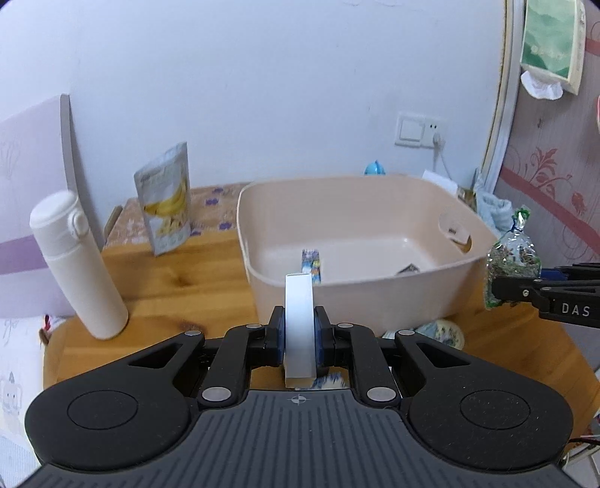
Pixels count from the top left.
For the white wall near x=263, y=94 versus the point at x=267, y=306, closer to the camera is the point at x=267, y=306.
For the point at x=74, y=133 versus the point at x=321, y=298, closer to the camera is the point at x=321, y=298.
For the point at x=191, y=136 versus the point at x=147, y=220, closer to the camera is the point at x=147, y=220.
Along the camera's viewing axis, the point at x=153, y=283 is 37cm out.
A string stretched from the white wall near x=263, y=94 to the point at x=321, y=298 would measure 49cm.
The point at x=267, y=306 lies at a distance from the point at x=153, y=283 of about 23cm.
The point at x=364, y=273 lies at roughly 40cm from the camera.
